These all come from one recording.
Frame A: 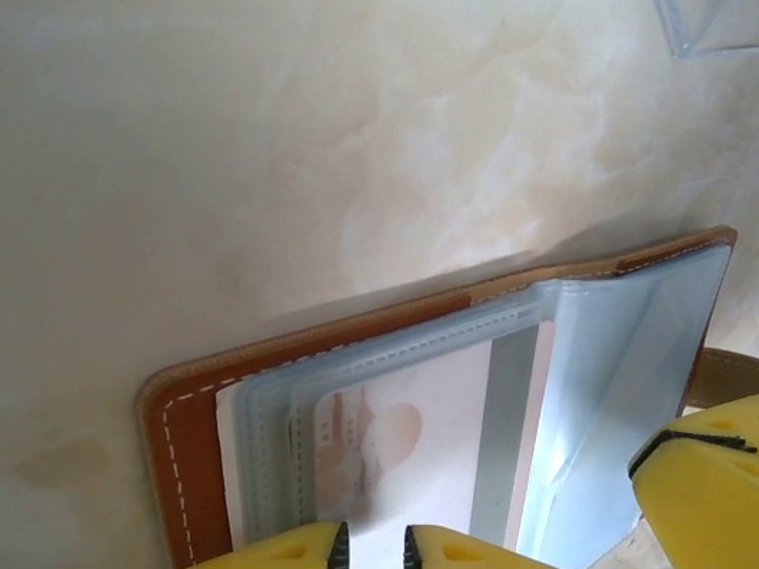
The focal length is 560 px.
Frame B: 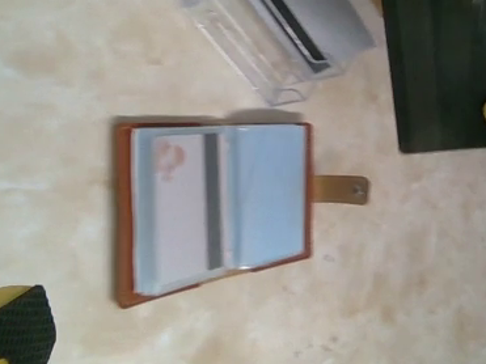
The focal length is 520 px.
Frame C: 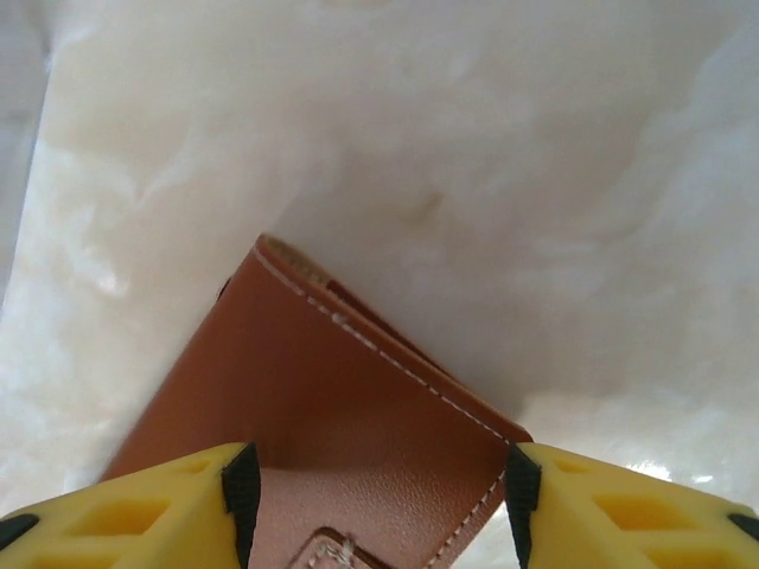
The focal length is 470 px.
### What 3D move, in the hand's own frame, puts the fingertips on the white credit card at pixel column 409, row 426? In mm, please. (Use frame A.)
6 to the right, 15 up and 14 forward

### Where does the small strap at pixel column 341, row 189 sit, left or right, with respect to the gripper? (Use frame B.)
right

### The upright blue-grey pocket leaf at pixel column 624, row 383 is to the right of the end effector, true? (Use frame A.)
yes

